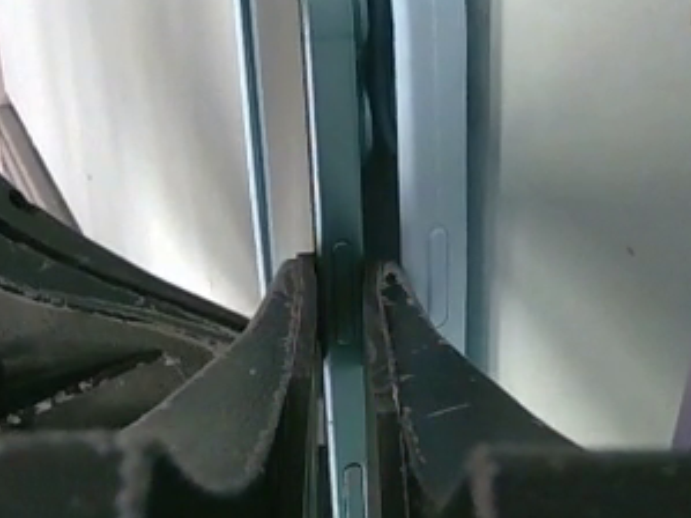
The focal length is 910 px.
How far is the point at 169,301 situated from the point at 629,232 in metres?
0.137

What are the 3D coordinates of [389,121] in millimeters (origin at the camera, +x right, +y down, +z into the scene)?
(7, -22, 140)

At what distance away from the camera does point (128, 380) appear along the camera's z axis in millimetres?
229

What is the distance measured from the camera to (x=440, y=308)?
154 mm

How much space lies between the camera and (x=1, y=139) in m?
0.659

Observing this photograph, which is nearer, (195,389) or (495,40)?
(195,389)

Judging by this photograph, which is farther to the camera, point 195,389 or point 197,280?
point 197,280

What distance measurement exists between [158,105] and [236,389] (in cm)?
21.9

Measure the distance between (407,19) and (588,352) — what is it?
56 millimetres

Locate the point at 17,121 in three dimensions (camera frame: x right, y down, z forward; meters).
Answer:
(-0.234, -0.098, 0.639)

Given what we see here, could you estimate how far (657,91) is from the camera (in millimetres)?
109

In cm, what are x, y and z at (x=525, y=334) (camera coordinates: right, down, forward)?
(2.9, 1.2, 14.7)

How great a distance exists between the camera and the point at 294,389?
0.094 metres

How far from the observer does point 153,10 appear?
276 mm

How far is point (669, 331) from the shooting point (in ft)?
0.389

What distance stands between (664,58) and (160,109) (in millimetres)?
216

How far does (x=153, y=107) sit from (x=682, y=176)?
0.739 feet

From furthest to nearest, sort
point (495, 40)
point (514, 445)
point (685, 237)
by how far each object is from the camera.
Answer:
point (495, 40) → point (685, 237) → point (514, 445)

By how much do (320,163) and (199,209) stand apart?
151 millimetres

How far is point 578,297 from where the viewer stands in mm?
133

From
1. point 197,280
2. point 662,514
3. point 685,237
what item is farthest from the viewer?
point 197,280

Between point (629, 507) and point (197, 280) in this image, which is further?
point (197, 280)

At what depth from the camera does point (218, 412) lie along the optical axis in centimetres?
8.7
